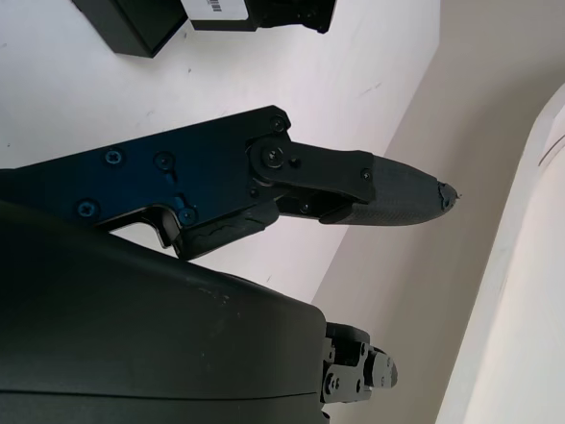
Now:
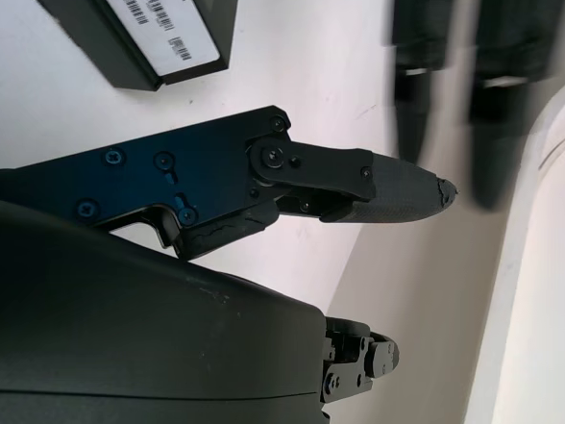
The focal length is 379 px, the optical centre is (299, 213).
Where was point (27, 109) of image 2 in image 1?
[30, 68]
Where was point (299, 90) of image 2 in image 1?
[300, 67]
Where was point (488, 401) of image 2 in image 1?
[464, 381]
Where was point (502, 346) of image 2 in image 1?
[482, 331]
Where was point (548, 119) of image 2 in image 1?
[552, 113]
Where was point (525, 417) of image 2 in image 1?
[499, 400]
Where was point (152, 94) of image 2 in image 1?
[150, 61]
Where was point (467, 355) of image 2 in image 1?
[450, 338]
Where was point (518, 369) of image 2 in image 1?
[498, 355]
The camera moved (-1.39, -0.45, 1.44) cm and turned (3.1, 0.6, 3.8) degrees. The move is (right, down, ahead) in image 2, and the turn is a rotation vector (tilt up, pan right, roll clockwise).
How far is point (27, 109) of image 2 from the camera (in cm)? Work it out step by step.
In image 1: (30, 68)
Lens distortion: small
With the camera's turn undone = (30, 68) rotated by (-3.1, -0.6, -3.8) degrees = (21, 108)
Parallax in x = 21 - 27 = -6 px, too small to triangulate
Depth ≈ 19.2 cm
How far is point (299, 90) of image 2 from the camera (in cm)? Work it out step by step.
In image 1: (300, 67)
Lens distortion: small
With the camera's turn undone = (300, 67) rotated by (-3.1, -0.6, -3.8) degrees = (287, 90)
Parallax in x = 287 - 299 = -12 px
Pixels from centre = 287 - 299 = -12 px
Depth = (focal length × move right - pixels from centre × move ahead) / parallax = (379 × (-1.39) - (-12) × 1.44) / (-12) = (-526.81 - (-17.28)) / (-12) = -509.53 / (-12) = 42.5 cm
